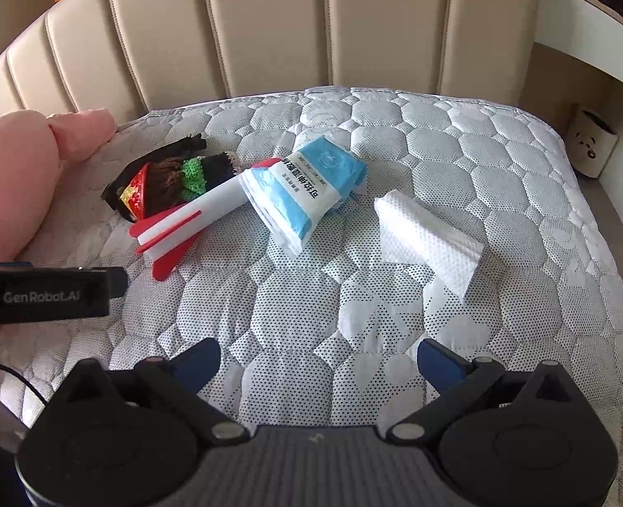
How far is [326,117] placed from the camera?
380mm

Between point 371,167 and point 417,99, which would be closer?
point 371,167

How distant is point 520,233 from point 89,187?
56.5cm

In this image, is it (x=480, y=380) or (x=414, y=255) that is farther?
(x=414, y=255)

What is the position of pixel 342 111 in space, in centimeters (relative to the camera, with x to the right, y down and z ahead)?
(4.1, -19.5, 38.6)

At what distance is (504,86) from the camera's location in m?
0.395

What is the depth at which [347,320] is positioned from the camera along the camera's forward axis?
0.229m

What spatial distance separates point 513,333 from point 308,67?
1.506ft

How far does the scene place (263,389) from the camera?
0.666 ft

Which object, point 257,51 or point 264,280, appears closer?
point 264,280

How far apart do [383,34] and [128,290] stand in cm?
47.8

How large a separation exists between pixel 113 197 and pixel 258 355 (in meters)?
0.249

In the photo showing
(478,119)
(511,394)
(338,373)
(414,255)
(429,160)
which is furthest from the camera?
(478,119)

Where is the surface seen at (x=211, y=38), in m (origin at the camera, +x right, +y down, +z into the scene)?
(-0.162, -0.348, 0.386)

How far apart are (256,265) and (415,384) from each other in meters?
0.162

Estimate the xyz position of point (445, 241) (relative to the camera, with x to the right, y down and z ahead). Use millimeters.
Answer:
(102, -10, 218)

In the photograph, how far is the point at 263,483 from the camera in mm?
39

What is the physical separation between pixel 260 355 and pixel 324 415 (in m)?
0.066

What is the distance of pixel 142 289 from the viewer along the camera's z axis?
26.0cm

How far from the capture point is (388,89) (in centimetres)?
42.0

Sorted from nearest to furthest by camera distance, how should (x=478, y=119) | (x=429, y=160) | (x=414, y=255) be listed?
(x=414, y=255) → (x=429, y=160) → (x=478, y=119)

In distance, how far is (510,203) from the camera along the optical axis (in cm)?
27.7

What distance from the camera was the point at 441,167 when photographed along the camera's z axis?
1.025ft
